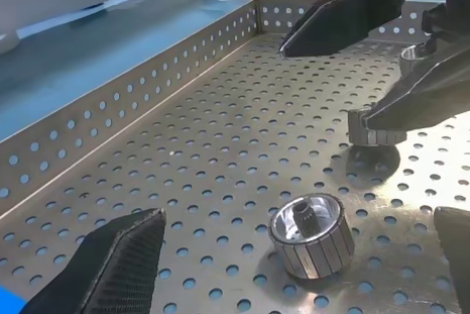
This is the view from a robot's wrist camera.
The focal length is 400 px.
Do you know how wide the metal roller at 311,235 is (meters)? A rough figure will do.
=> 0.03 m, roughly.
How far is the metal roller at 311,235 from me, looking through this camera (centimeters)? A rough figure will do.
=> Approximately 18 cm.
